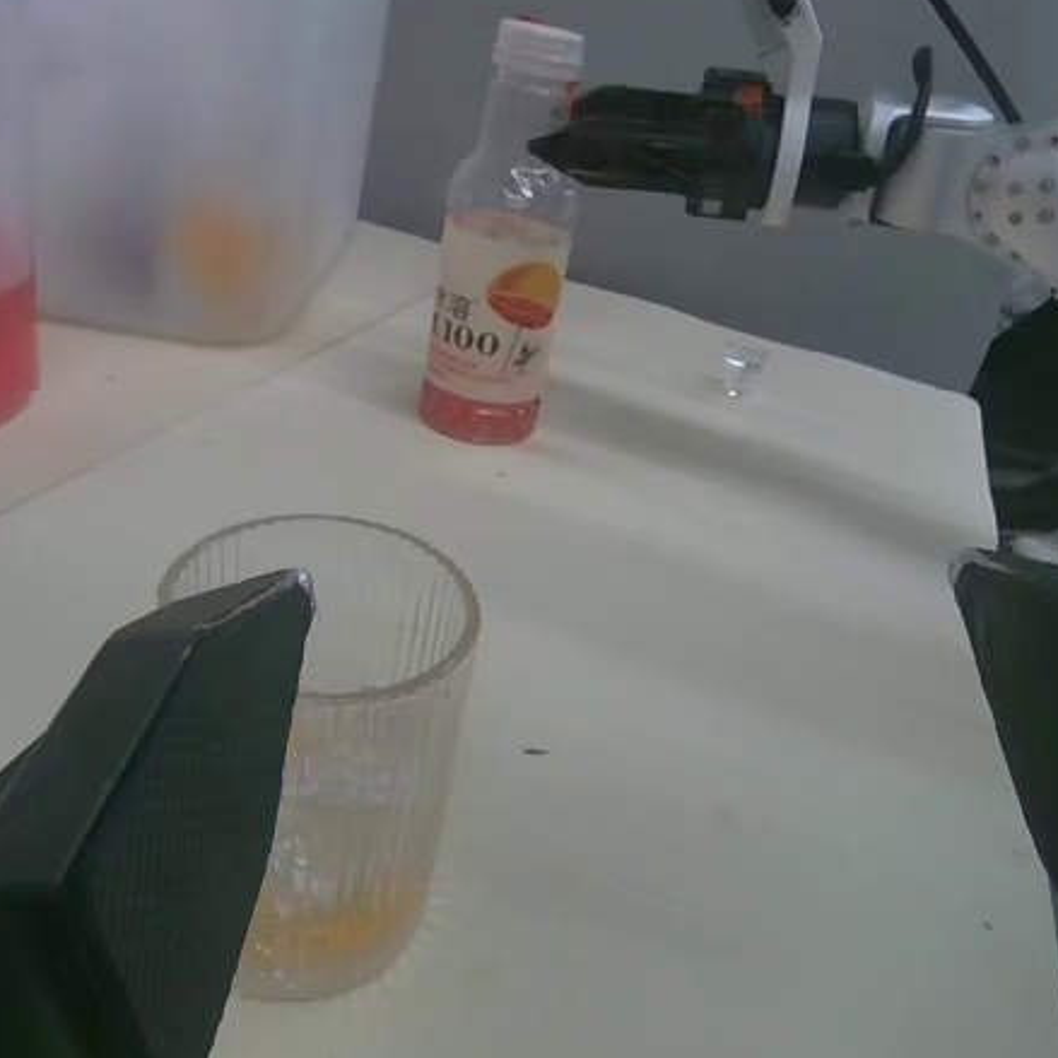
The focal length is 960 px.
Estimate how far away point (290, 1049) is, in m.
0.215
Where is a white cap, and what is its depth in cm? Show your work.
Pixel: (536, 49)
Edge pixels: (497, 39), (581, 60)
Apparent size = √((581 - 497)² + (60 - 39)²) = 87 px
Actual size ≈ 3.8 cm
Depth = focal length · actual size / apparent size = 960 · 3.8 / 87 = 41.9 cm
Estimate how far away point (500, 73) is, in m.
0.428
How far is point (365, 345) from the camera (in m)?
0.584
